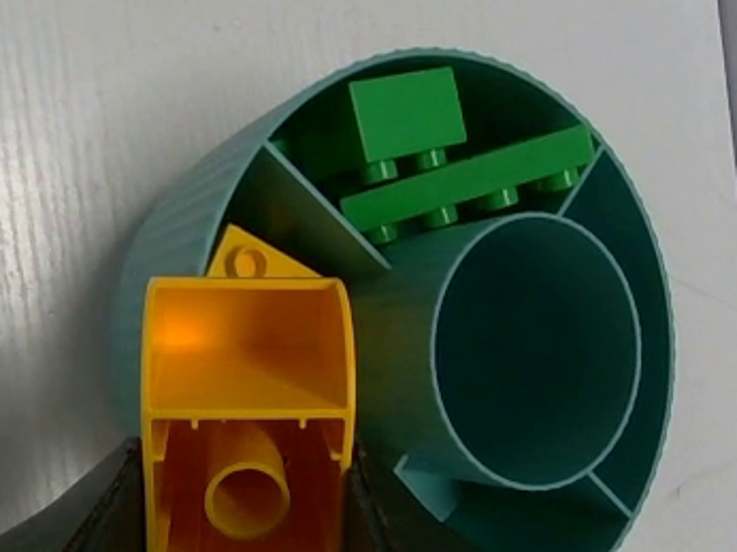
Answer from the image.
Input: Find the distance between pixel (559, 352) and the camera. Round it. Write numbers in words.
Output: Twenty-two centimetres
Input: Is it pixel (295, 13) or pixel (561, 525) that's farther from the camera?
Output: Pixel (295, 13)
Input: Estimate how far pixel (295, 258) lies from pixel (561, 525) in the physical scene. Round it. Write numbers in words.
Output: Twelve centimetres
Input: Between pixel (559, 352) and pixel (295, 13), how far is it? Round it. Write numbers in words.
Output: Sixteen centimetres
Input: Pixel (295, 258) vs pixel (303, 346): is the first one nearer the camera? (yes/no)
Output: No
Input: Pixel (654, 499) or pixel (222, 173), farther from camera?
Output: Pixel (654, 499)
